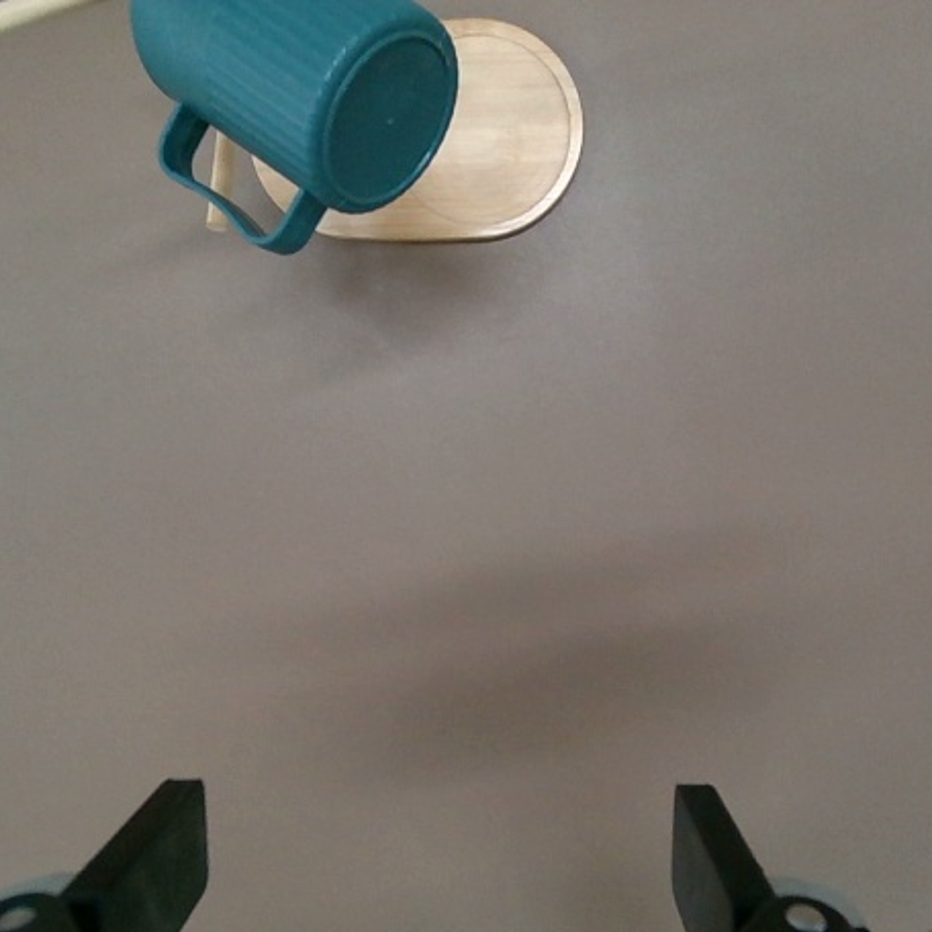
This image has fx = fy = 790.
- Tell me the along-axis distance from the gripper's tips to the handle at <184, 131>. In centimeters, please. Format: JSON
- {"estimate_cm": 18.3}
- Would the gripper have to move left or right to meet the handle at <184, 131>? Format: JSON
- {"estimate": "left"}
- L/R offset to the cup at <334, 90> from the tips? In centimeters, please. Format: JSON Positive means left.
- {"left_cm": 4.5}
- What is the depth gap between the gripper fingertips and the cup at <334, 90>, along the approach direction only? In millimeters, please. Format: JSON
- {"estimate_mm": 128}
